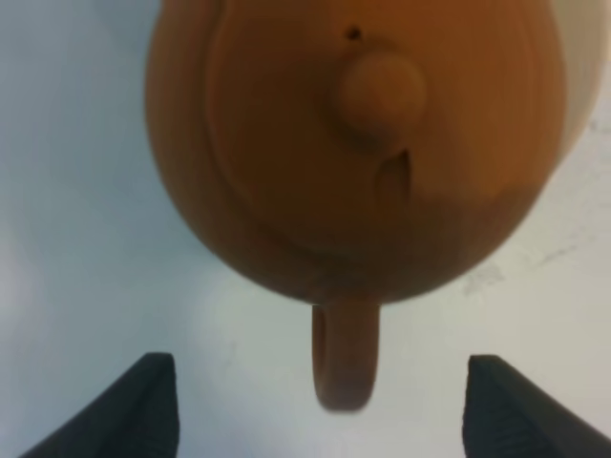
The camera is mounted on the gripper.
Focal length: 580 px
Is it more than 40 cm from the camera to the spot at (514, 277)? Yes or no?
no
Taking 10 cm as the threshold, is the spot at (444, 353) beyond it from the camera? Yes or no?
yes
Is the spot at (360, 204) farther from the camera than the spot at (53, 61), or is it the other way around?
the spot at (53, 61)
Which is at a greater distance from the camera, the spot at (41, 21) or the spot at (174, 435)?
the spot at (41, 21)
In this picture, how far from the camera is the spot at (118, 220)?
18.3 cm
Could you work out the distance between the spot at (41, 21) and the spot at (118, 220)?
6.1 cm
